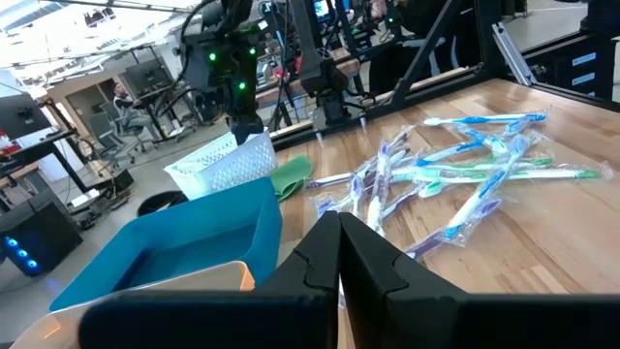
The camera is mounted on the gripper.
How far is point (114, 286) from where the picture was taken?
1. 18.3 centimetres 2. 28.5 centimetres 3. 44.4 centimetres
3
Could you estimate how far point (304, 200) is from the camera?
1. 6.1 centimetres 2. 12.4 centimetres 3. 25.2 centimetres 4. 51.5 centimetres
4
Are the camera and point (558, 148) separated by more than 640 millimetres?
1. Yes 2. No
2
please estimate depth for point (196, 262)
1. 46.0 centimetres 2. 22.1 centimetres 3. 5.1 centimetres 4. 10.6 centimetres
1
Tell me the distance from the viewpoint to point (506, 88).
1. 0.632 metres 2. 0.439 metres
1
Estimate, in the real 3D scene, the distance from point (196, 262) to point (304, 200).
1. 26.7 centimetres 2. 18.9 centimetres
2
